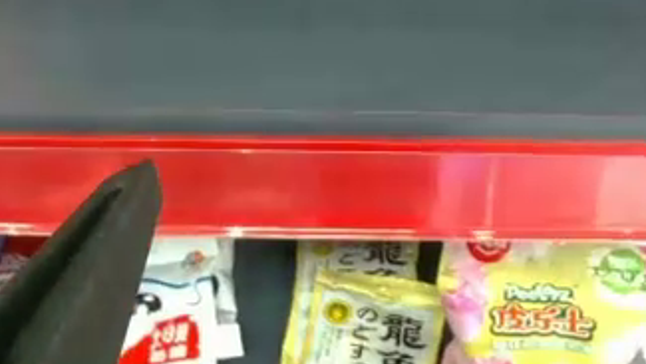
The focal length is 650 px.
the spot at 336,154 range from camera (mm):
242
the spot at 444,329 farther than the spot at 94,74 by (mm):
360
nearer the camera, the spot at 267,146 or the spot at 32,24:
spot at 267,146
